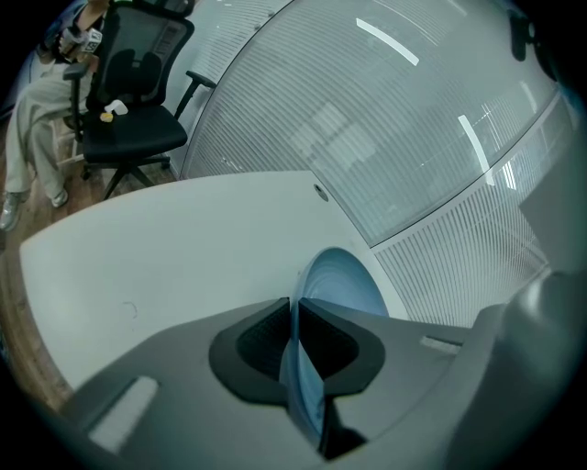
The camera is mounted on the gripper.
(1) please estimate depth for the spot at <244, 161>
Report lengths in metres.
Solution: 0.611 metres
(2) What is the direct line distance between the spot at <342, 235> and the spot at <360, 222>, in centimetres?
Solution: 22.0 centimetres
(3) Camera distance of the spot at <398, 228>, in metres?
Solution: 0.466 metres
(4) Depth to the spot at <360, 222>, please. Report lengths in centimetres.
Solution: 51.8 centimetres
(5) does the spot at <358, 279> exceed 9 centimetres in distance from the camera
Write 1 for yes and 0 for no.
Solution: 1
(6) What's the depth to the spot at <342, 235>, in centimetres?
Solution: 35.4 centimetres
